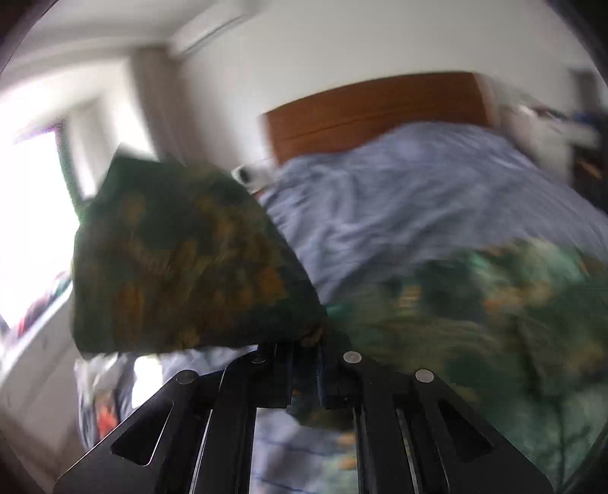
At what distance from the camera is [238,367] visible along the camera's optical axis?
0.075 m

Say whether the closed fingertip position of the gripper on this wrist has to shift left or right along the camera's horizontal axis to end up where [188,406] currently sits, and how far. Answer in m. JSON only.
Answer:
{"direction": "left", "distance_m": 0.033}

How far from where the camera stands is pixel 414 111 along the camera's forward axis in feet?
4.273

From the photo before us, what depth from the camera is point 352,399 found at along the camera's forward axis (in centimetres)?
6.4

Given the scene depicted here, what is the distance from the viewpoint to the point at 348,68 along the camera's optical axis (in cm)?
140.8

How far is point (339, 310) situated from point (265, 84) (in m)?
2.078

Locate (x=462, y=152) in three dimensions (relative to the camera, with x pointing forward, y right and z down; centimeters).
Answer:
(98.0, 87.7, -54.8)

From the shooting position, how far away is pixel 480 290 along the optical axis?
0.961ft

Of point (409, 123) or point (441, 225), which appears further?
point (409, 123)

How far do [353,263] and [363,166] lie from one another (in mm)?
1027

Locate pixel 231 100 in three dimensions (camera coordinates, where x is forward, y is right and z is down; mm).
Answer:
(1831, -665, -1445)

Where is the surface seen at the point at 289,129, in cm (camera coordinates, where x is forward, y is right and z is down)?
(169.2, -10.0, -97.9)

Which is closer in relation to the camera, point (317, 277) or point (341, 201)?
point (317, 277)

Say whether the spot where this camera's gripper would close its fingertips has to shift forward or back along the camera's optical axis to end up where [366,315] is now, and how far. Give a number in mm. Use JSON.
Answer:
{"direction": "forward", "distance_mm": 191}

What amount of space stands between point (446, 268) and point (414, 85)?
5.215 feet

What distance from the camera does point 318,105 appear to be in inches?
60.00

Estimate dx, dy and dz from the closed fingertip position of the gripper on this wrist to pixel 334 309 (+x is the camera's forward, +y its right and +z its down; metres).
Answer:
(0.219, 0.050, 0.052)

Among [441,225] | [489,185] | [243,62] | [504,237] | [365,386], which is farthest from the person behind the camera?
[243,62]

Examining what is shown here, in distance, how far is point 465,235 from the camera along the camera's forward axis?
44.7 centimetres

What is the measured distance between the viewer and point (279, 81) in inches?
63.68

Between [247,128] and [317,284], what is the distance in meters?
2.031

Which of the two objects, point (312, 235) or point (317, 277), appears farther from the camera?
point (312, 235)

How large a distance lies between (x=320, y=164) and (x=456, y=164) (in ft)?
2.697

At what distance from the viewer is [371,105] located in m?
1.390

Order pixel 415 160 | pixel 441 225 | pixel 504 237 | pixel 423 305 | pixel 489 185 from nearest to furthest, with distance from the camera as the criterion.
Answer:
1. pixel 423 305
2. pixel 504 237
3. pixel 441 225
4. pixel 489 185
5. pixel 415 160

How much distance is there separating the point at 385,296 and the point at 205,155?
2462 mm

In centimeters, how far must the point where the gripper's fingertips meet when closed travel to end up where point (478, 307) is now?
30.0
